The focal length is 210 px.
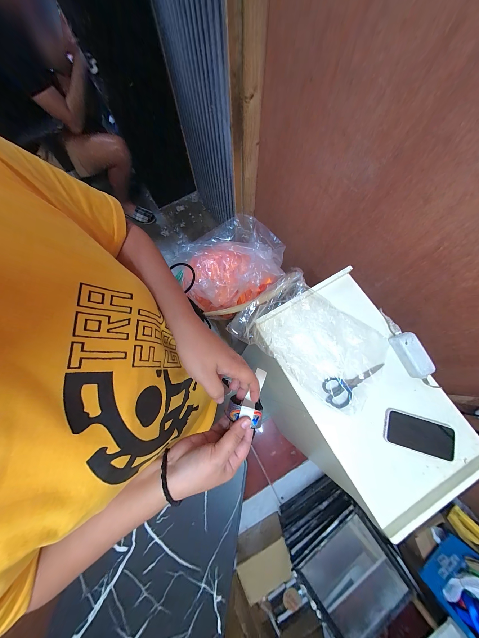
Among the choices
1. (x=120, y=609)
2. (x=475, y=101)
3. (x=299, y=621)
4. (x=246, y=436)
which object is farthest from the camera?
(x=299, y=621)

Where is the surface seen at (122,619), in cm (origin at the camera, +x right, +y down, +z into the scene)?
(-26.9, 69.0, 47.3)

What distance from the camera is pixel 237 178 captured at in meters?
1.076

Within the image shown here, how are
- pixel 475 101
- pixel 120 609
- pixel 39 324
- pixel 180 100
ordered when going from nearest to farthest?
pixel 39 324
pixel 475 101
pixel 120 609
pixel 180 100

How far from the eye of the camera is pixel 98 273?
20.4 centimetres

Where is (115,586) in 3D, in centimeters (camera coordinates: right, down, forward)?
(-29.3, 63.1, 48.6)

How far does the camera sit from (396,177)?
489 millimetres

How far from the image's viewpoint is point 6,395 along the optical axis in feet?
0.456

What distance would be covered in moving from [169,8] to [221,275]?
1.108 metres

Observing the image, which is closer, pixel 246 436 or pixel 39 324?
pixel 39 324

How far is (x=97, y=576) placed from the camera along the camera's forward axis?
0.491 meters

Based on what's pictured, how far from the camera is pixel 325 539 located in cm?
83.4

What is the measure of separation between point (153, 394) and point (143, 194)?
6.068 feet

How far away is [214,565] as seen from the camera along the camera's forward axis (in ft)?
1.610

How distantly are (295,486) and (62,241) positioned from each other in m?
1.400

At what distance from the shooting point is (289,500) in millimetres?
1069

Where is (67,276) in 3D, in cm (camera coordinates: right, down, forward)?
(-15.1, -3.8, 18.2)

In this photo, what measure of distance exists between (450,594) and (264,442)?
0.787 m

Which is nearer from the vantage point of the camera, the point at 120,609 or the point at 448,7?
the point at 448,7

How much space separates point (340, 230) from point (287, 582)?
4.871ft

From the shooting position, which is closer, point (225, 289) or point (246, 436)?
point (246, 436)

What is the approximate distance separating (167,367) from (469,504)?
1294mm

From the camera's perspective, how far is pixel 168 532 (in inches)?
20.27
